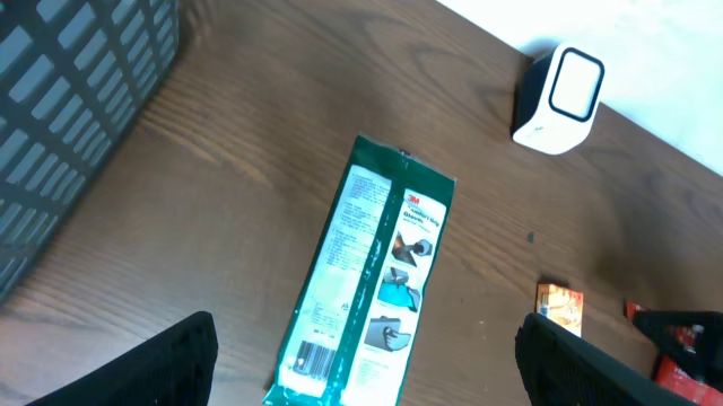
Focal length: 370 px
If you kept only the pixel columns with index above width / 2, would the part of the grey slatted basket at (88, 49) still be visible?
No
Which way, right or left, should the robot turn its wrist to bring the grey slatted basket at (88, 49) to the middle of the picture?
Left
